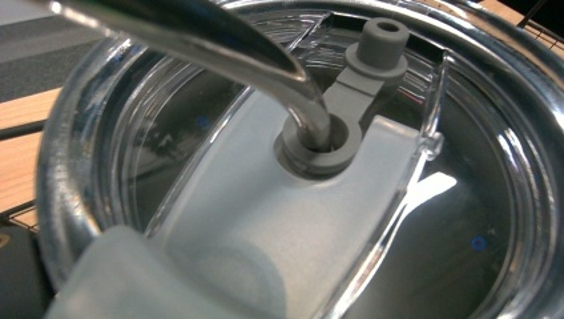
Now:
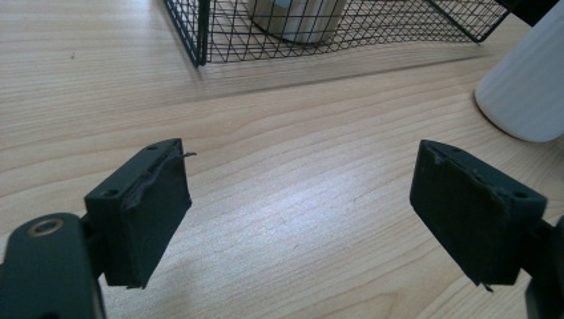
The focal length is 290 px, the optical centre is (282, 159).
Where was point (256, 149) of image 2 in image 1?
out of view
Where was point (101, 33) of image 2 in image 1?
out of view
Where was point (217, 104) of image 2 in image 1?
out of view
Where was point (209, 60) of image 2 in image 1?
out of view
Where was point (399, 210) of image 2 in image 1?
out of view
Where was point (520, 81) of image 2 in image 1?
out of view
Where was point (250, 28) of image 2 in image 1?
out of view
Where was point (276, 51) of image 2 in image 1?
out of view
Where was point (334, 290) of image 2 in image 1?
out of view
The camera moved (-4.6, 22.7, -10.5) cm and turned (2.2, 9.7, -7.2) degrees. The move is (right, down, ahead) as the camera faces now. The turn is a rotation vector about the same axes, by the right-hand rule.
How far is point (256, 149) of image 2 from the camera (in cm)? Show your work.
Match in image 1: out of view, so can't triangulate
Depth by eye ≈ 18.2 cm
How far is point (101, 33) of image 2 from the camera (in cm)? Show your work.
Match in image 1: out of view, so can't triangulate
Depth by eye ≈ 20.7 cm
